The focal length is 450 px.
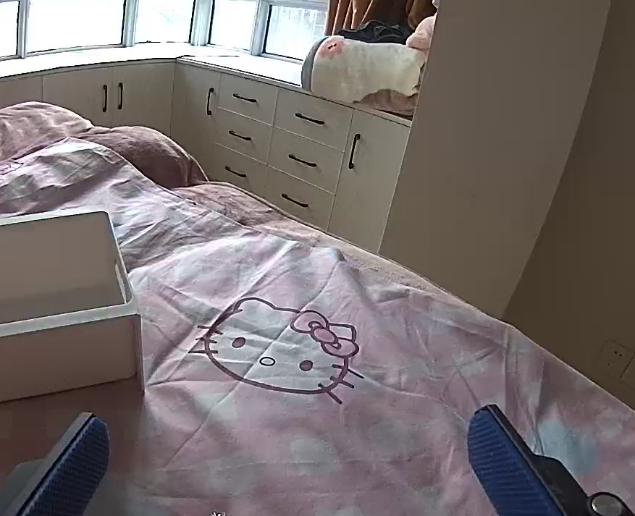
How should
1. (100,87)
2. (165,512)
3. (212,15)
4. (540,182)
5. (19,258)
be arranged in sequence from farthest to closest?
(212,15)
(100,87)
(540,182)
(19,258)
(165,512)

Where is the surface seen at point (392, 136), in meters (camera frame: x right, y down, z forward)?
(0.250, -0.405, 1.432)

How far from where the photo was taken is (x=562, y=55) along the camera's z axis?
0.757 m

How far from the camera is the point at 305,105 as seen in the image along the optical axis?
1617 mm

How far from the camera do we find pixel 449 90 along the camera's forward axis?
94.8cm

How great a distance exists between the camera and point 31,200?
577 mm

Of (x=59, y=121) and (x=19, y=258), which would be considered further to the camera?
(x=59, y=121)

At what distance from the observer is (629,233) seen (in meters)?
0.835

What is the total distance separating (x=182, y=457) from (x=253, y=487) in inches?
2.60

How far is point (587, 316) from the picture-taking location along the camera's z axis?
953 mm

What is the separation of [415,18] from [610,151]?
45.32 inches

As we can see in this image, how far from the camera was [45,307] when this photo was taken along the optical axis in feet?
1.432

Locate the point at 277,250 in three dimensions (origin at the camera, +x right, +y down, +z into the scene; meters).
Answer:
(-0.054, -0.010, 0.610)

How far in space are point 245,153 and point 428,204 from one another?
3.439 feet

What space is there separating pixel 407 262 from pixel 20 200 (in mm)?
919

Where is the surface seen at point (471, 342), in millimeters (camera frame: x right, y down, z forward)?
(178, 96, 488)

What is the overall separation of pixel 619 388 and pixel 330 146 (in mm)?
1254

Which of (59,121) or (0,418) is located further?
(59,121)

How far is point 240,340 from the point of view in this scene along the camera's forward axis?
17.54 inches

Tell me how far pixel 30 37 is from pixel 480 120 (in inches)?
90.32

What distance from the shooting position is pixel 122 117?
1.902 meters

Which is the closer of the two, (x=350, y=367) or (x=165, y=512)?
(x=165, y=512)

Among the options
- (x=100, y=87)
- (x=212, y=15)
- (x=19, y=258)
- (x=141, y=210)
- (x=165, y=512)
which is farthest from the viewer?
(x=212, y=15)
